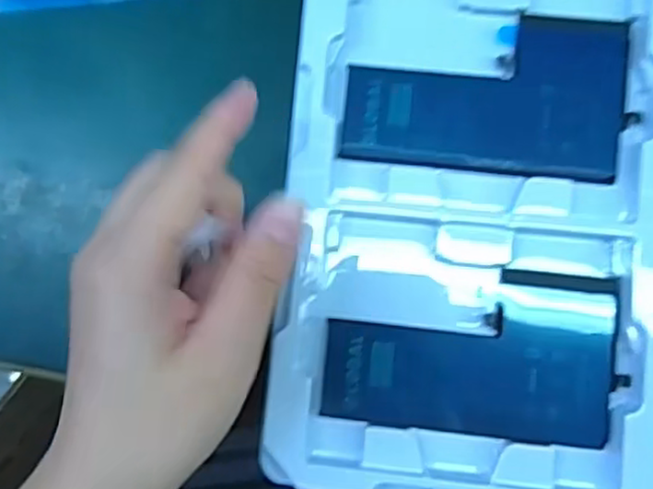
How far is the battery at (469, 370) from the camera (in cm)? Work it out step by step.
Endpoints: (325, 336), (614, 366)
Real span ≈ 11.3 cm
Apparent span = √((614 − 325)² + (366 − 336)²) = 291 px
Focal length ≈ 700 px
Depth = focal length × real span ÷ apparent span = 700 × 11.3 ÷ 291 = 27.2 cm
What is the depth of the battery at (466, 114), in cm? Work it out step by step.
Endpoints: (345, 82), (625, 108)
Real span ≈ 11.2 cm
Apparent span = √((625 − 345)² + (108 − 82)²) = 281 px
Depth = focal length × real span ÷ apparent span = 700 × 11.2 ÷ 281 = 27.9 cm
